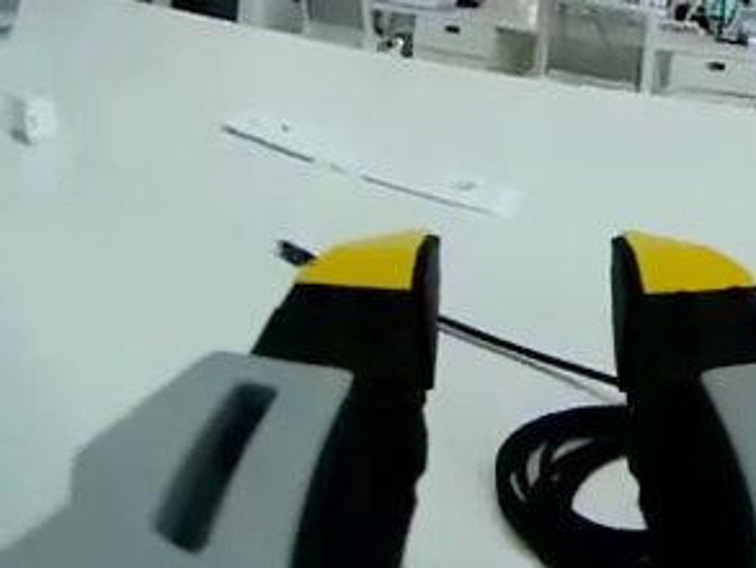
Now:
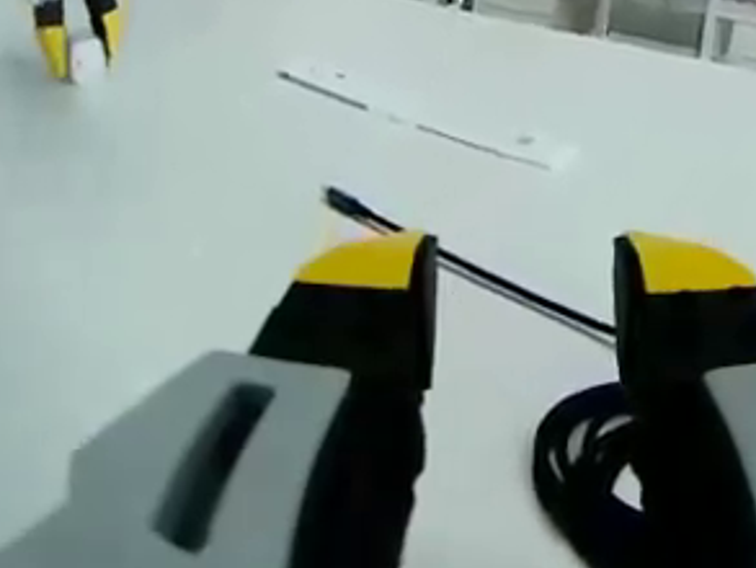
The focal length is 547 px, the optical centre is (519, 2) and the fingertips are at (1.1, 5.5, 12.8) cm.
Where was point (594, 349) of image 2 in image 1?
[545, 381]
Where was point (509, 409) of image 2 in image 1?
[468, 437]
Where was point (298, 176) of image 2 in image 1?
[250, 230]
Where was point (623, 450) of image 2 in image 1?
[578, 471]
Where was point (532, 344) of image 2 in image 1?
[483, 377]
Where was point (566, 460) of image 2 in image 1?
[526, 482]
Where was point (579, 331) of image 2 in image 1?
[528, 365]
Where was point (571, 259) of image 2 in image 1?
[518, 296]
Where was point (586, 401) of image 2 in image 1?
[543, 426]
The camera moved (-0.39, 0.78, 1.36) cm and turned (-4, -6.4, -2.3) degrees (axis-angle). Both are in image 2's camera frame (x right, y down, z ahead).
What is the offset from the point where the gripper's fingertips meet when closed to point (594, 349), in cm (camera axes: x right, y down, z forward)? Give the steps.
In image 1: (545, 381)
Lens distortion: too large to triangulate
Estimated depth ≈ 19.9 cm
Right of the camera ≈ 3.2 cm
Down from the camera ≈ 14.9 cm
Offset = (right, down, depth) - fingertips = (3.2, 14.9, 19.9) - (1.1, 5.5, 12.8) = (2.1, 9.4, 7.1) cm
Between the fingers? no
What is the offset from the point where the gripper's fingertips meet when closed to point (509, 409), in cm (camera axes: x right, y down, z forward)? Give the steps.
In image 1: (468, 437)
Lens distortion: too large to triangulate
Estimated depth ≈ 15.9 cm
Right of the camera ≈ -0.4 cm
Down from the camera ≈ 14.9 cm
Offset = (right, down, depth) - fingertips = (-0.4, 14.9, 15.9) - (1.1, 5.5, 12.8) = (-1.5, 9.4, 3.1) cm
Between the fingers? no
